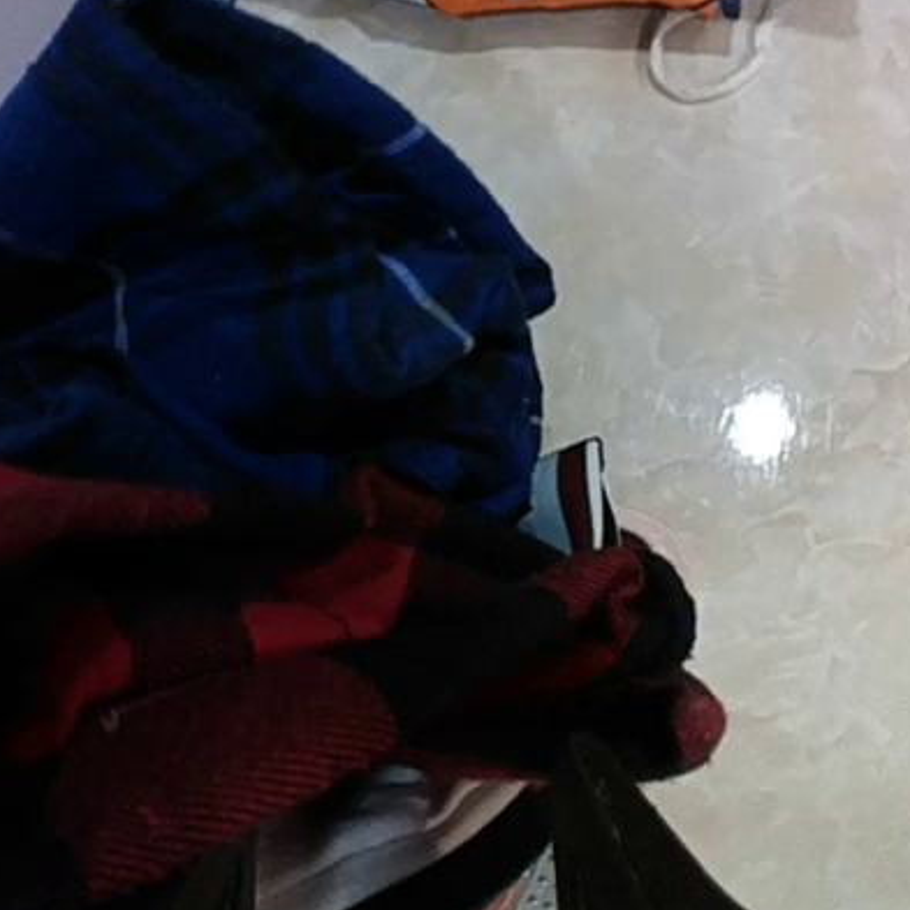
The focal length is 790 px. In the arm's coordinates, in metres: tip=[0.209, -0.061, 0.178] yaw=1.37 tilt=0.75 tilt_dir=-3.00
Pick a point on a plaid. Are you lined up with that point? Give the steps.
Plaid: at (265, 633)
Spot straight below the gripper: (441, 748)
Offset right in the picture: about -0.010 m
Offset up in the picture: about 0.020 m
Picture right, in the arm's axes = (cos(yaw), sin(yaw)) = (cos(1.37), sin(1.37)) = (0.199, 0.980)
Picture up, in the arm's axes = (-sin(yaw), cos(yaw)) = (-0.980, 0.199)
Move = offset right * picture right + offset up * picture up = -0.010 * (0.199, 0.980) + 0.020 * (-0.980, 0.199) = (-0.022, -0.006) m
Target = tip + move = (0.209, -0.061) + (-0.022, -0.006) = (0.187, -0.067) m
Distance to move = sqrt((-0.022)^2 + (-0.006)^2) = 0.023 m
Lined up (within 0.02 m)? 0.023 >= 0.02, so no
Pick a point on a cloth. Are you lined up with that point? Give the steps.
Cloth: at (204, 269)
Spot straight below the gripper: (441, 748)
Offset right in the picture: about -0.045 m
Offset up in the picture: about 0.083 m
Picture right, in the arm's axes = (cos(yaw), sin(yaw)) = (cos(1.37), sin(1.37)) = (0.199, 0.980)
Picture up, in the arm's axes = (-sin(yaw), cos(yaw)) = (-0.980, 0.199)
Move = offset right * picture right + offset up * picture up = -0.045 * (0.199, 0.980) + 0.083 * (-0.980, 0.199) = (-0.090, -0.028) m
Target = tip + move = (0.209, -0.061) + (-0.090, -0.028) = (0.119, -0.089) m
Distance to move = sqrt((-0.090)^2 + (-0.028)^2) = 0.094 m
Lined up (within 0.02 m)? 0.094 >= 0.02, so no
